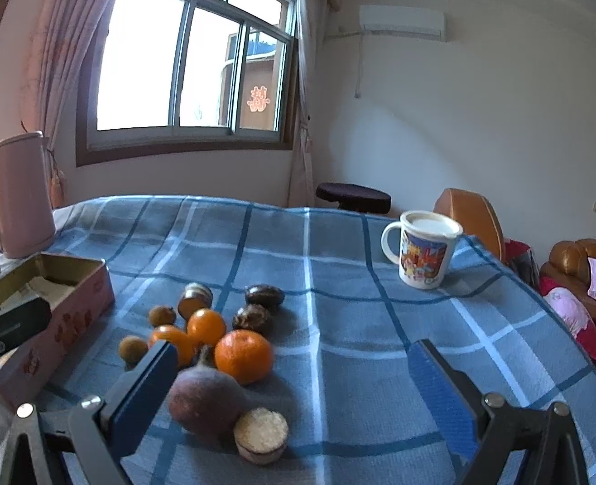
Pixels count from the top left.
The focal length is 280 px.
**Any checked desk in view?**
yes

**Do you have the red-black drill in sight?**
no

